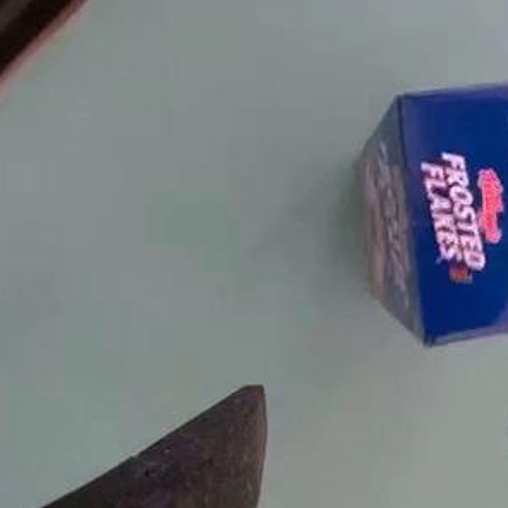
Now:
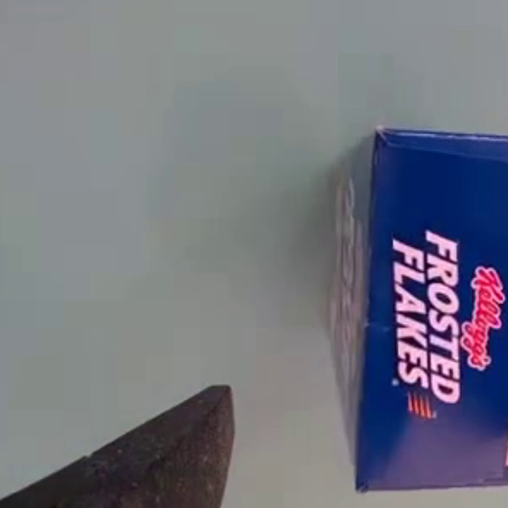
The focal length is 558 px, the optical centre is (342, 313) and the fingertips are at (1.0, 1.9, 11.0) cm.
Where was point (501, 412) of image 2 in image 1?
out of view
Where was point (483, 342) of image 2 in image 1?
[493, 221]
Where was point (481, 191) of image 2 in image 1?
[472, 119]
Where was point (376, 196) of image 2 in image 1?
[406, 136]
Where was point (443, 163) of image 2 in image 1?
[444, 105]
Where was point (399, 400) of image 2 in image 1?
[443, 274]
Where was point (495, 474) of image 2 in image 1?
out of view
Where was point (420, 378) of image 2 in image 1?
[455, 253]
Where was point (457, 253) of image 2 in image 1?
[465, 163]
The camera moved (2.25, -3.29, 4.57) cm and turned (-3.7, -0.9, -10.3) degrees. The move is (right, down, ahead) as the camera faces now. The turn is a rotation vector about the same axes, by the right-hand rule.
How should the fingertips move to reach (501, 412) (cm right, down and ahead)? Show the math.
In image 1: out of view, so can't triangulate
Estimated depth ≈ 11.1 cm
Right of the camera = (x − centre x) × depth / focal length = (501 − 342) × 11.1 / 558 = 3.2 cm
Down from the camera = (y − centre y) × depth / focal length = (412 − 313) × 11.1 / 558 = 2.0 cm
Offset = (right, down, depth) − fingertips = (3.2, 2.0, 11.1) − (1.0, 1.9, 11.0) = (2.2, 0.1, 0.1) cm
Is that point where the fingertips would close? maybe
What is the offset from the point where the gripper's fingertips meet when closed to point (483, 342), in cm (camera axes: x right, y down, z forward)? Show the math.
In image 1: (493, 221)
Lens distortion: small
Without the rotation = (493, 221) rotated by (3.7, 0.9, 10.3) degrees = (522, 213)
Disparity in y = 213 − 342 = -129 px
Pixels from centre = 213 − 313 = -100 px
Depth = (focal length × move down − pixels from centre × move ahead) / disparity = (558 × (-3.29) − (-100) × 4.57) / (-129) = (-1835.82 − (-457)) / (-129) = -1378.82 / (-129) = 10.7 cm
Right of the camera = (x − centre x) × depth / focal length = (483 − 342) × 10.7 / 558 = 2.7 cm
Down from the camera = (y − centre y) × depth / focal length = (342 − 313) × 10.7 / 558 = 0.6 cm
Offset = (right, down, depth) − fingertips = (2.7, 0.6, 10.7) − (1.0, 1.9, 11.0) = (1.7, -1.3, -0.3) cm
Is that point where the fingertips would close? maybe
